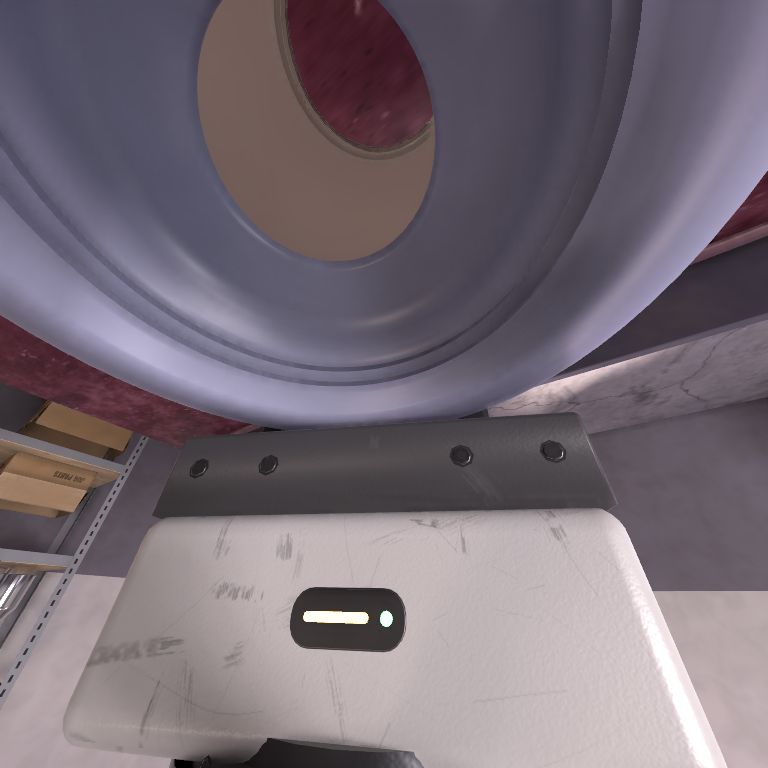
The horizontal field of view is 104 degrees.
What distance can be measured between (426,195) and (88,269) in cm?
6.3

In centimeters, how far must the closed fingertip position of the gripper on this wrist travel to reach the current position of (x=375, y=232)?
7.9

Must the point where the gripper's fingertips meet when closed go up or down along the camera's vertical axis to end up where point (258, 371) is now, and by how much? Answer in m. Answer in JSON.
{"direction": "down", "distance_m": 0.021}

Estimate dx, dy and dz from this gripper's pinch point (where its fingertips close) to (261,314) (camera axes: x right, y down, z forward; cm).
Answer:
(-3.2, 0.7, -5.4)

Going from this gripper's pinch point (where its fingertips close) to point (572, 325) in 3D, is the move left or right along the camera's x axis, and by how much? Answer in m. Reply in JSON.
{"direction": "right", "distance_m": 0.029}

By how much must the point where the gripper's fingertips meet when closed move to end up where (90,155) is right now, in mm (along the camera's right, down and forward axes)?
(-49, -13, -80)

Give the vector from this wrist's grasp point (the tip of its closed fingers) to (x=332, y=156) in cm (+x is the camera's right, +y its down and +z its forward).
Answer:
(-4.0, -14.8, 9.7)

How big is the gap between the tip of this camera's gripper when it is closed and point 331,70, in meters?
0.276

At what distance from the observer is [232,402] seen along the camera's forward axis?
2.67 inches

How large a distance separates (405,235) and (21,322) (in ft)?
0.229

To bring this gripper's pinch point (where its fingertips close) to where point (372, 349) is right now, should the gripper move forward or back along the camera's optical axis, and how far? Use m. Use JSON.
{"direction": "back", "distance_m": 0.053}

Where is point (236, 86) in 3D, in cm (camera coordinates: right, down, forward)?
(-7.5, -15.1, 15.2)

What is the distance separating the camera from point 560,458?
5.8 centimetres

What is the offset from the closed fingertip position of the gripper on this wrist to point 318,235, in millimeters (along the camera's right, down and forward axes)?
(-36, -55, 30)

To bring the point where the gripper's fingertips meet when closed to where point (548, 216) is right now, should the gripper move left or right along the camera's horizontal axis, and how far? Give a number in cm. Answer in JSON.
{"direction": "right", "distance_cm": 2.5}

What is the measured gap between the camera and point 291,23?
23.4 cm

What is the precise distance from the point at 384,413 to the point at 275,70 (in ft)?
0.828

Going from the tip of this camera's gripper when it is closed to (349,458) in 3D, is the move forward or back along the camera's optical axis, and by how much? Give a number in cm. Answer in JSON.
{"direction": "back", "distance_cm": 6.3}

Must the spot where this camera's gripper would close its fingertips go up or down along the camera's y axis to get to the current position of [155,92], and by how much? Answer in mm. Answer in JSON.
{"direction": "up", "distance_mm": 21}

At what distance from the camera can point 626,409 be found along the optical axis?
1925 mm
